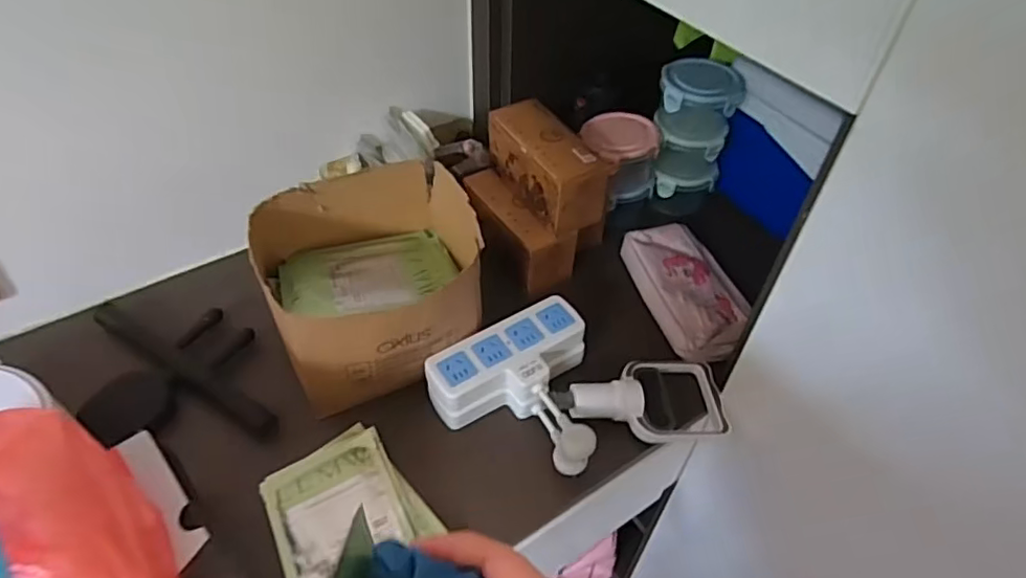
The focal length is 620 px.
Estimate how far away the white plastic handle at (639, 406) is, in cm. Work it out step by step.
Edges: (556, 396), (720, 396)
Actual size: about 17.7 cm
Apparent size = 720 - 556 = 164 px
Distance from the camera = focal length * actual size / apparent size = 620 * 17.7 / 164 = 66.9 cm
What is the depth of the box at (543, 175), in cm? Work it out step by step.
Edges: (491, 111), (601, 221)
Actual size: about 19.1 cm
Apparent size = sqrt((601 - 491)^2 + (221 - 111)^2) = 156 px
Distance from the camera = focal length * actual size / apparent size = 620 * 19.1 / 156 = 75.9 cm
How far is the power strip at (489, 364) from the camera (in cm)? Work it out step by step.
Edges: (430, 400), (585, 323)
Actual size: about 18.8 cm
Apparent size = sqrt((585 - 430)^2 + (400 - 323)^2) = 173 px
Distance from the camera = focal length * actual size / apparent size = 620 * 18.8 / 173 = 67.4 cm
